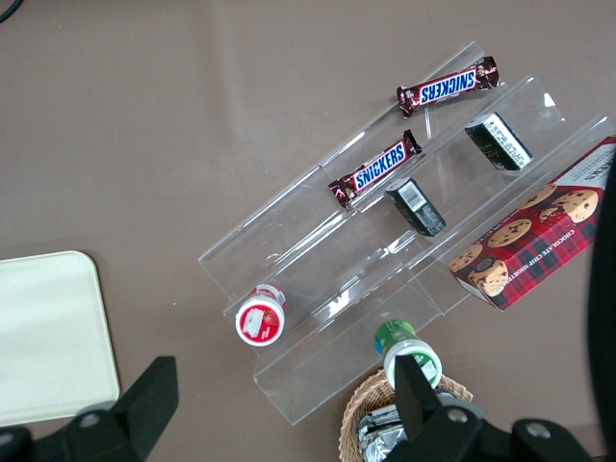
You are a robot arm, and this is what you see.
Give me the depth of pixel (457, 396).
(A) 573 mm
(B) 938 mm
(A) 573 mm
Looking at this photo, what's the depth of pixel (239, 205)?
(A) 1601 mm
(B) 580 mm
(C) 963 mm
(B) 580 mm
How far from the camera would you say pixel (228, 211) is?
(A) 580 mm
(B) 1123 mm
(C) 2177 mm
(A) 580 mm
